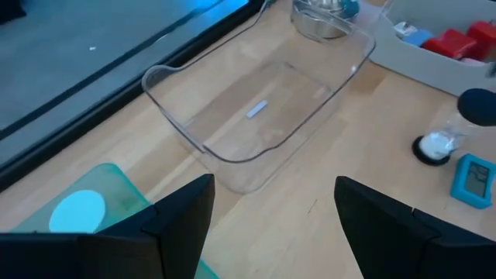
The blue clock is located 32.2cm from the end effector's fingertips.
